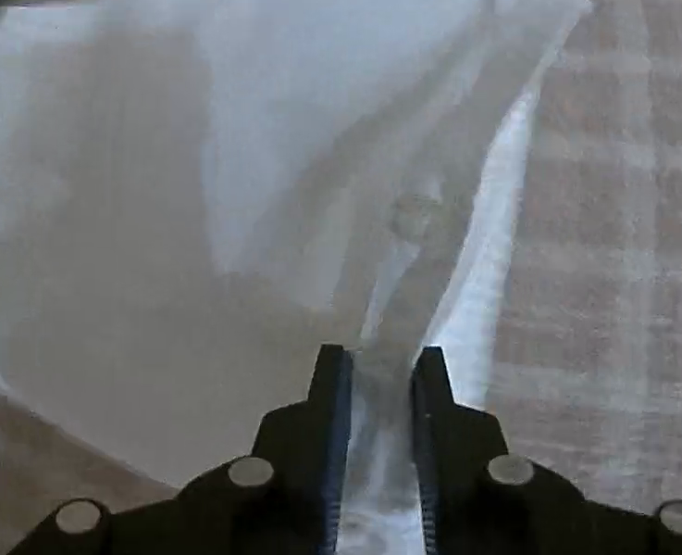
Question: Tell me how far it is between the point at (238, 2) and the point at (115, 117). (in centimeters)
Answer: 5.6

Question: Which is nearer to the camera, would you say: the point at (517, 98) or the point at (238, 2)?
Answer: point at (517, 98)

Question: Find the depth of the point at (115, 117). (in centimeters)
Answer: 17.1

